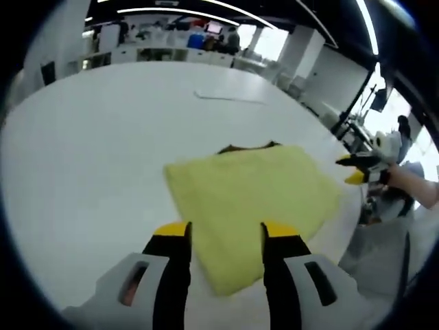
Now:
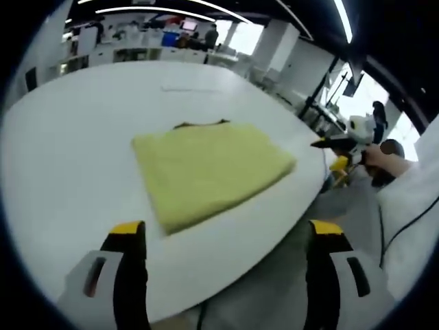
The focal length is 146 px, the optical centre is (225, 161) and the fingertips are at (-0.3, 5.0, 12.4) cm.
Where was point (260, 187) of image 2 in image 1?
[312, 229]
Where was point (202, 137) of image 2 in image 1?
[249, 165]
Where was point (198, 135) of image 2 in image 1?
[246, 162]
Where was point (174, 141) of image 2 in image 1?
[221, 174]
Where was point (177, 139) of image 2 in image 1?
[224, 169]
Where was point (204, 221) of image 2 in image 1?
[258, 278]
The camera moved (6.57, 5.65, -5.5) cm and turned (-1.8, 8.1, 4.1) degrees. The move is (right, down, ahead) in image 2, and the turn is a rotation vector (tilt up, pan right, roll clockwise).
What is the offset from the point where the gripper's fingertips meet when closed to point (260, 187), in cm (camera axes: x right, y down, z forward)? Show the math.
Same point in image 1: (312, 229)
Lens distortion: too large to triangulate
Estimated depth ≈ 28.8 cm
Right of the camera ≈ 7.2 cm
Down from the camera ≈ 5.2 cm
From the fingertips = (right, down, depth) - fingertips = (7.2, 5.2, 28.8) - (-0.3, 5.0, 12.4) = (7.5, 0.2, 16.4) cm
Is that point where the fingertips would close? no
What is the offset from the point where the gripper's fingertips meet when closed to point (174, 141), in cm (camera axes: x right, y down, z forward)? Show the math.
Same point in image 1: (221, 174)
Lens distortion: small
Corrected for the turn = (221, 174) rotated by (1.8, -8.1, -4.1) degrees = (201, 171)
Shift in y = 171 - 141 = 30 px
Pixels from centre = 171 - 161 = 10 px
Depth = (focal length * move down - pixels from centre * move ahead) / shift = (146 * 5.65 - 10 * (-5.5)) / 30 = (824.9 - (-55)) / 30 = 879.9 / 30 = 29.3 cm
Right of the camera ≈ -10.7 cm
Down from the camera ≈ -4.1 cm
From the fingertips = (right, down, depth) - fingertips = (-10.7, -4.1, 29.3) - (-0.3, 5.0, 12.4) = (-10.4, -9.1, 16.9) cm
Is that point where the fingertips would close? no
